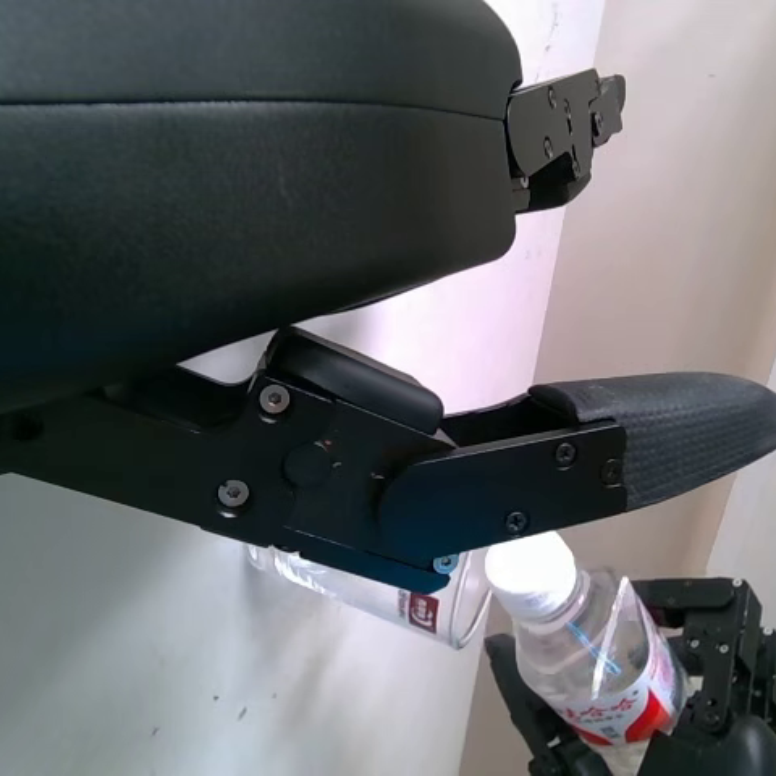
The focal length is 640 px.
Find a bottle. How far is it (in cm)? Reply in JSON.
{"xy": [595, 660], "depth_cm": 23.4}
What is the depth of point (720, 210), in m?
0.642
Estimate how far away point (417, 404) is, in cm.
9.8
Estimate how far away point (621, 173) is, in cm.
65.7
